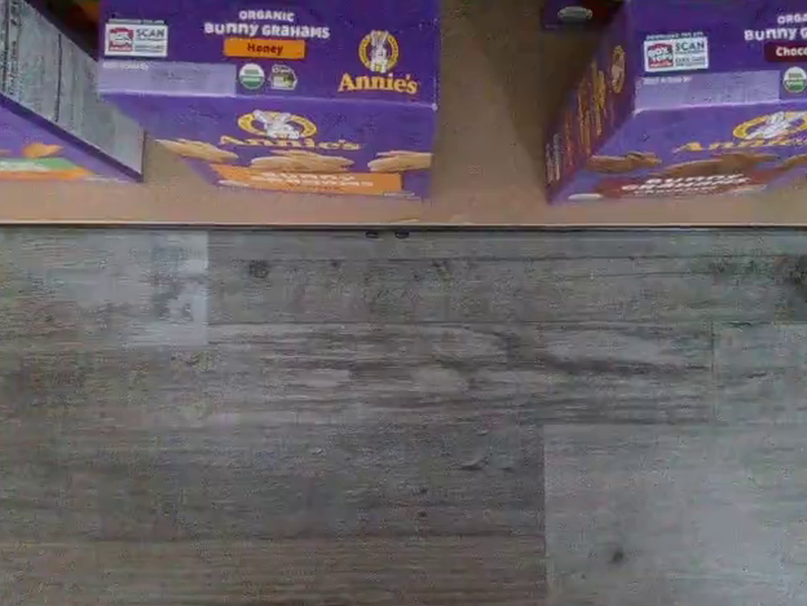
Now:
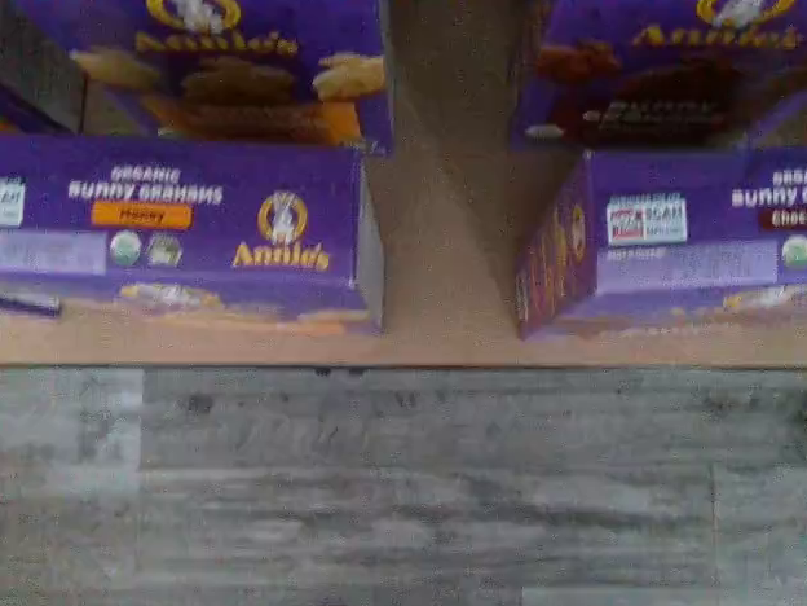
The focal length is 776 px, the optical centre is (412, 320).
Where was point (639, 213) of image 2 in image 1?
[670, 46]
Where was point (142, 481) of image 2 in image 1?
[210, 335]
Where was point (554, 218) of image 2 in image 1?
[592, 68]
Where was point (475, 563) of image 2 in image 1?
[503, 406]
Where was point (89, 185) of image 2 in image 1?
[221, 24]
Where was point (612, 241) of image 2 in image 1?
[648, 69]
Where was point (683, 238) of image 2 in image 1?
[705, 67]
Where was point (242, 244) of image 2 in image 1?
[345, 74]
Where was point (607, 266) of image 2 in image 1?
[644, 89]
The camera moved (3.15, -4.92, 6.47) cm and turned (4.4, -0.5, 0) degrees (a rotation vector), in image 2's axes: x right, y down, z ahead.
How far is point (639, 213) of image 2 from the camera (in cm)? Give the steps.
Match in image 1: (670, 46)
Lens distortion: small
Corrected for the turn = (670, 46) rotated by (-4.4, 0.5, 0) degrees = (671, 111)
Disparity in y = 111 - 213 = -102 px
Pixels from centre = 111 - 320 = -209 px
Depth = (focal length · move down - pixels from centre · move ahead) / disparity = (776 · (-4.92) - (-209) · 6.47) / (-102) = (-3817.92 - (-1352.23)) / (-102) = -2465.69 / (-102) = 24.2 cm
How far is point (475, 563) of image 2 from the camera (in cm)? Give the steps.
Match in image 1: (503, 406)
Lens distortion: small
Corrected for the turn = (503, 406) rotated by (-4.4, 0.5, 0) degrees = (511, 467)
Disparity in y = 467 - 563 = -96 px
Pixels from centre = 467 - 320 = 147 px
Depth = (focal length · move down - pixels from centre · move ahead) / disparity = (776 · (-4.92) - 147 · 6.47) / (-96) = (-3817.92 - 951.09) / (-96) = -4769.01 / (-96) = 49.7 cm
